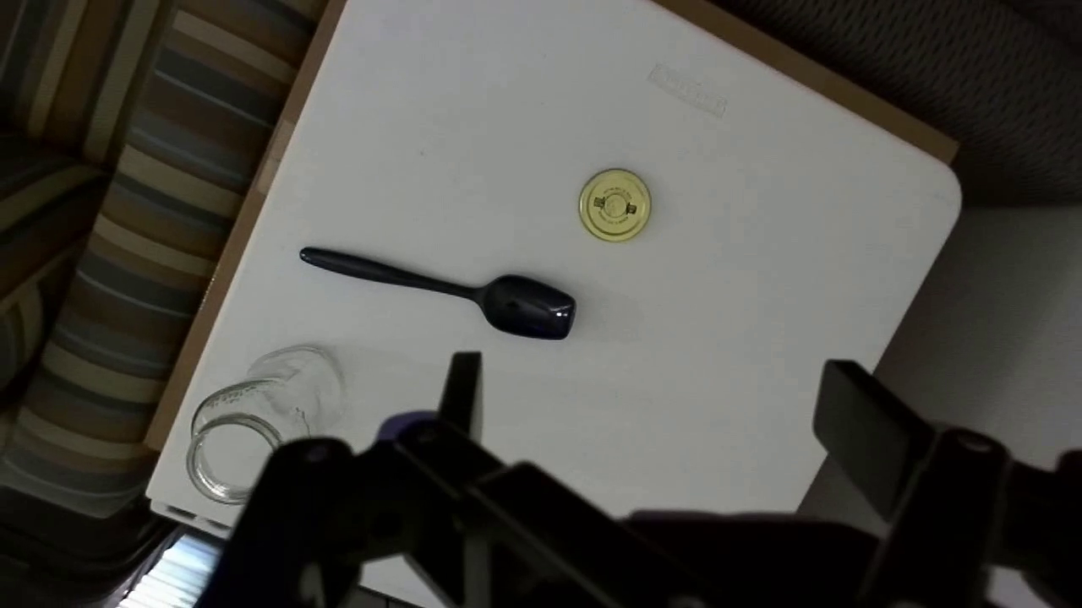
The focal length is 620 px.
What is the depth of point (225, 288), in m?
0.58
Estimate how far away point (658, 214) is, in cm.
58.2
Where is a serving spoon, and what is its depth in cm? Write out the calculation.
Pixel: (508, 301)
Edges: (314, 247), (573, 321)
Apparent size = √((573 − 314)² + (321 − 247)²) = 269 px
True size ≈ 24.2 cm
Depth = focal length × true size / apparent size = 620 × 24.2 / 269 = 55.8 cm
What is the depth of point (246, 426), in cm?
42.0
